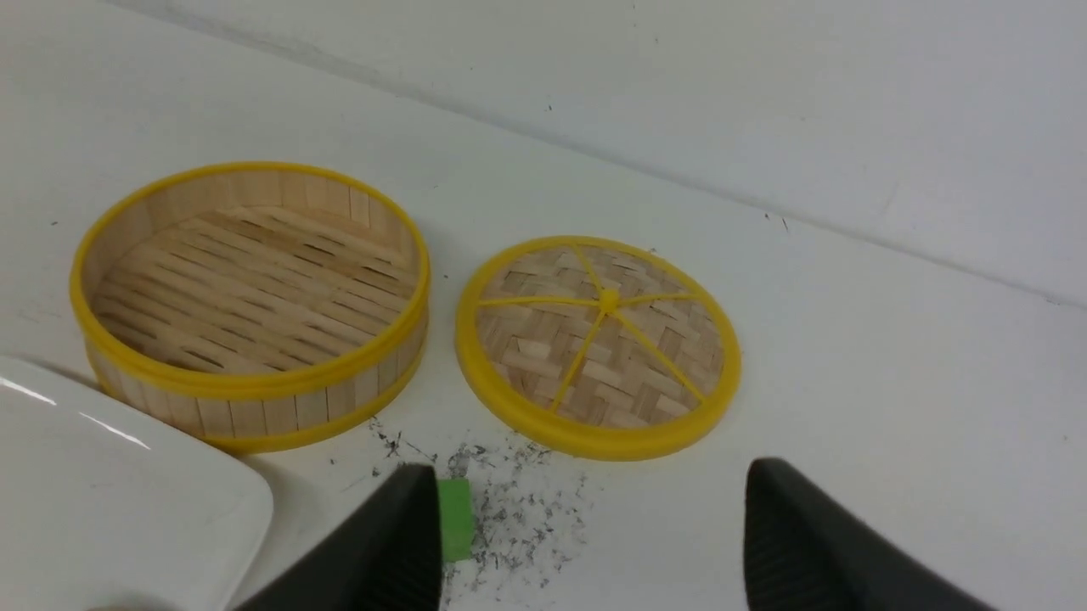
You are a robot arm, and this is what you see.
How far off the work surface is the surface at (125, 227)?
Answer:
about 5.3 centimeters
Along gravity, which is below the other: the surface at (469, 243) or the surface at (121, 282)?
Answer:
the surface at (469, 243)
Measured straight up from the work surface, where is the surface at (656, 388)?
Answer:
about 2.3 centimeters
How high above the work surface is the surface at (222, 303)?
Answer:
about 3.0 centimeters
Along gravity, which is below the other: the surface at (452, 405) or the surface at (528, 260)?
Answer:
the surface at (452, 405)
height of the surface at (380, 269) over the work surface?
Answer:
about 3.1 centimeters
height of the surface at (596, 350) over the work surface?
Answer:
about 3.0 centimeters
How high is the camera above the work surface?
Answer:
about 42.0 centimeters
